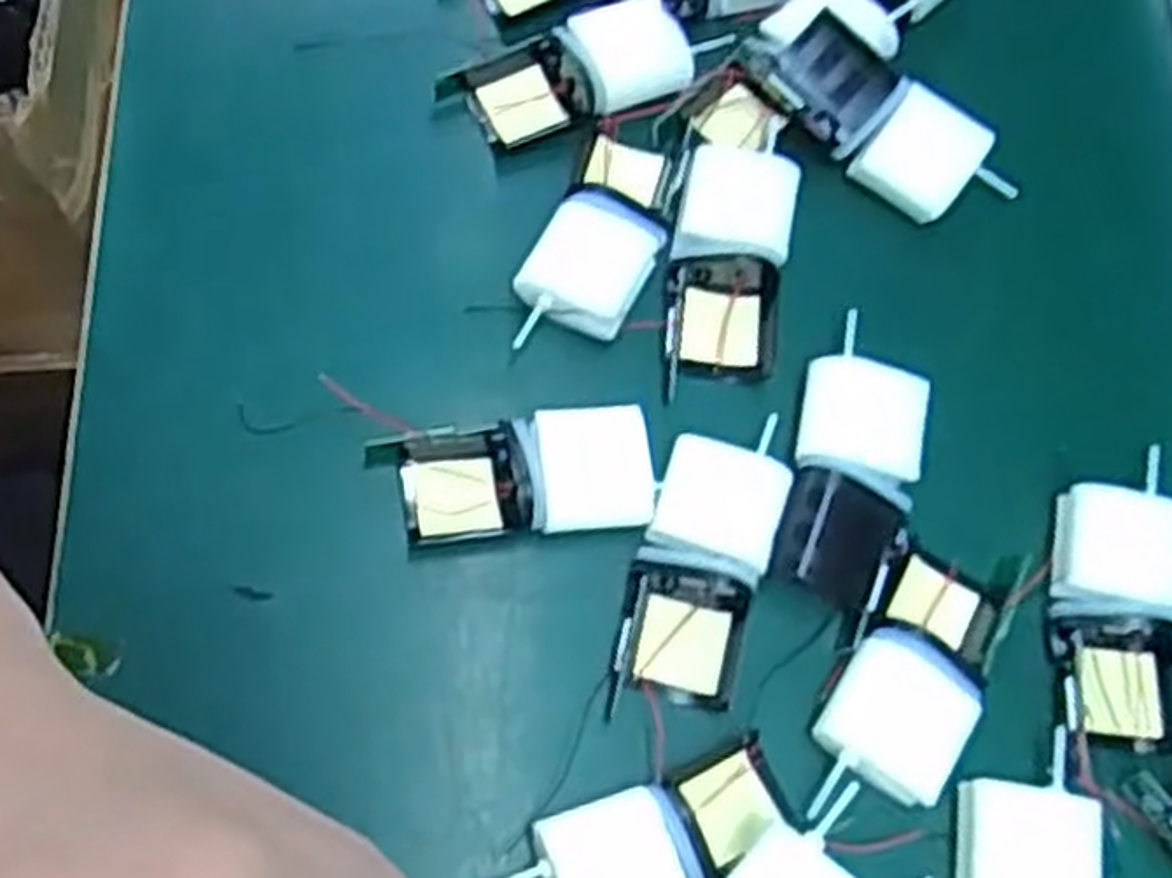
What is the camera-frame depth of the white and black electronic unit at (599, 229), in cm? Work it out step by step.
Edge pixels: (634, 147), (515, 350)
Actual size across the line of sight ≈ 7.9 cm
Size in the image = √((634 − 515)² + (350 − 147)²) = 235 px
Focal length ≈ 1280 px
Distance = focal length × actual size / size in the image = 1280 × 7.9 / 235 = 43.0 cm
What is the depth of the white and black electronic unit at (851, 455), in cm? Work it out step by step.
Edge pixels: (855, 311), (808, 593)
Actual size across the line of sight ≈ 8.9 cm
Size in the image = √((855 − 808)² + (593 − 311)²) = 286 px
Distance = focal length × actual size / size in the image = 1280 × 8.9 / 286 = 39.8 cm
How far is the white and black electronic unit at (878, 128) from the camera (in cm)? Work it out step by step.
Edge pixels: (769, 19), (1006, 201)
Actual size across the line of sight ≈ 10.2 cm
Size in the image = √((1006 − 769)² + (201 − 19)²) = 299 px
Distance = focal length × actual size / size in the image = 1280 × 10.2 / 299 = 43.7 cm
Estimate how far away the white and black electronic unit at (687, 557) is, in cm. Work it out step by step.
Edge pixels: (699, 434), (612, 715)
Actual size across the line of sight ≈ 8.9 cm
Size in the image = √((699 − 612)² + (715 − 434)²) = 294 px
Distance = focal length × actual size / size in the image = 1280 × 8.9 / 294 = 38.7 cm
